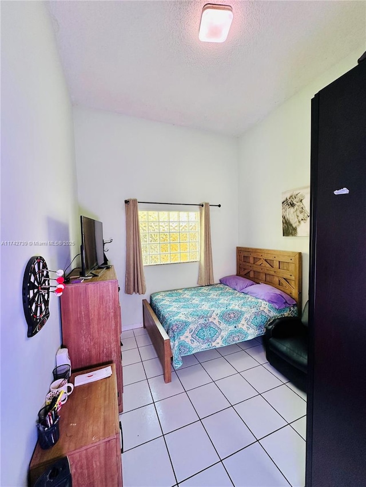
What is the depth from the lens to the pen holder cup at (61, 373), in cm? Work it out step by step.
Edge pixels: (52, 372), (70, 372)
True span across the line of sight ≈ 12.1 cm
Apparent span = 70 - 52 = 18 px
Focal length ≈ 190 px
Distance from the camera = focal length × true span / apparent span = 190 × 12.1 / 18 = 127.7 cm
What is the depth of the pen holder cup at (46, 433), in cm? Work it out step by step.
Edge pixels: (58, 420), (42, 449)
True span across the line of sight ≈ 15.3 cm
Apparent span = √((58 - 42)² + (449 - 420)²) = 33 px
Distance from the camera = focal length × true span / apparent span = 190 × 15.3 / 33 = 88.1 cm
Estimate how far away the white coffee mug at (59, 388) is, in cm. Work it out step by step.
Edge pixels: (53, 381), (70, 395)
True span across the line of sight ≈ 13.1 cm
Apparent span = √((70 - 53)² + (395 - 381)²) = 22 px
Distance from the camera = focal length × true span / apparent span = 190 × 13.1 / 22 = 113.1 cm
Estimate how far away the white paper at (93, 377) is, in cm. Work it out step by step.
Edge pixels: (73, 382), (112, 369)
True span across the line of sight ≈ 28.6 cm
Apparent span = √((112 - 73)² + (382 - 369)²) = 41 px
Distance from the camera = focal length × true span / apparent span = 190 × 28.6 / 41 = 132.5 cm
